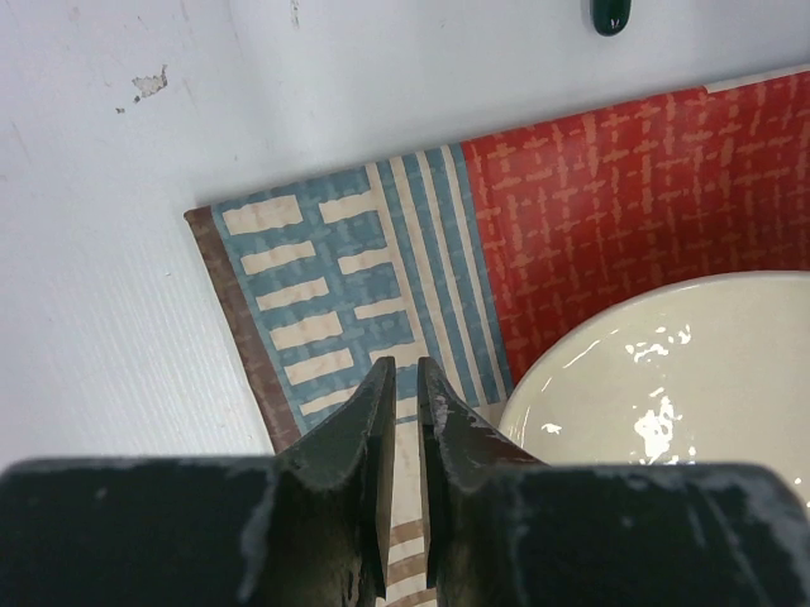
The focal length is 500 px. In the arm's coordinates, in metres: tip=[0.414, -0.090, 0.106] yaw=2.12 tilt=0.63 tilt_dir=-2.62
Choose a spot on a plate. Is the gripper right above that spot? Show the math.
Plate: at (671, 381)
Going straight down, the gripper lands at: (401, 298)
Offset right in the picture ≈ 0.128 m
Offset up in the picture ≈ -0.040 m
Picture right, in the arm's axes = (cos(yaw), sin(yaw)) = (cos(2.12), sin(2.12)) = (-0.522, 0.853)
Picture up, in the arm's axes = (-sin(yaw), cos(yaw)) = (-0.853, -0.522)
Move = offset right × picture right + offset up × picture up = 0.128 × (-0.522, 0.853) + (-0.040) × (-0.853, -0.522) = (-0.033, 0.130) m
Goal = tip + move = (0.414, -0.090) + (-0.033, 0.130) = (0.381, 0.040) m
Distance to move = √((-0.033)² + 0.130²) = 0.134 m
Lined up (within 0.02 m)? 0.134 ≥ 0.02, so no
